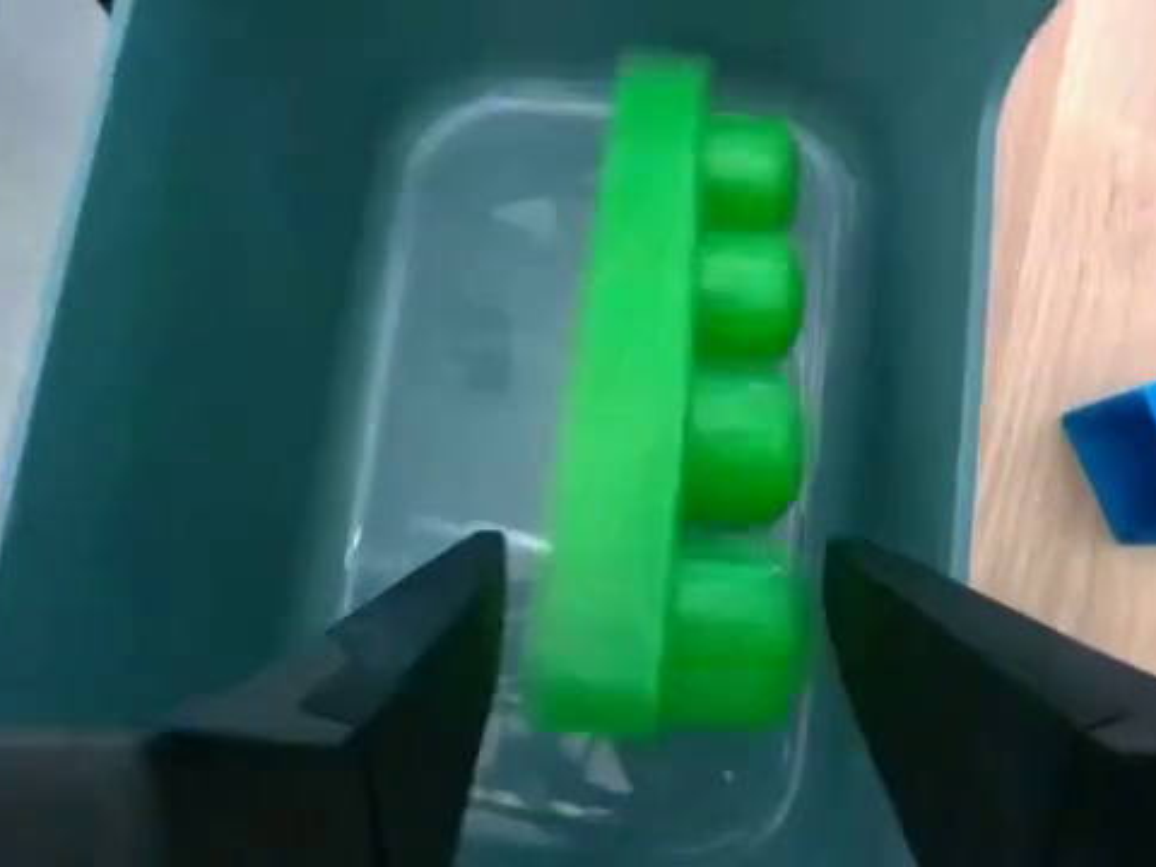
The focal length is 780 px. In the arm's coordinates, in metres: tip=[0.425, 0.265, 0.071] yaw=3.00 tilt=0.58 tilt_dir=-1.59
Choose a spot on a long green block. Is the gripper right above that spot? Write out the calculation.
Long green block: pixel (668, 434)
Where the gripper would land: (673, 577)
Offset right in the picture ≈ -0.001 m
Offset up in the picture ≈ 0.020 m
Picture right, in the arm's axes = (cos(yaw), sin(yaw)) = (cos(3.00), sin(3.00)) = (-0.990, 0.141)
Picture up, in the arm's axes = (-sin(yaw), cos(yaw)) = (-0.141, -0.990)
Move = offset right × picture right + offset up × picture up = -0.001 × (-0.990, 0.141) + 0.020 × (-0.141, -0.990) = (-0.002, -0.020) m
Target = tip + move = (0.425, 0.265) + (-0.002, -0.020) = (0.423, 0.245) m
Length of the move = √((-0.002)² + (-0.020)²) = 0.02010 m
Lined up (within 0.02 m)? 0.02010 ≥ 0.02, so no
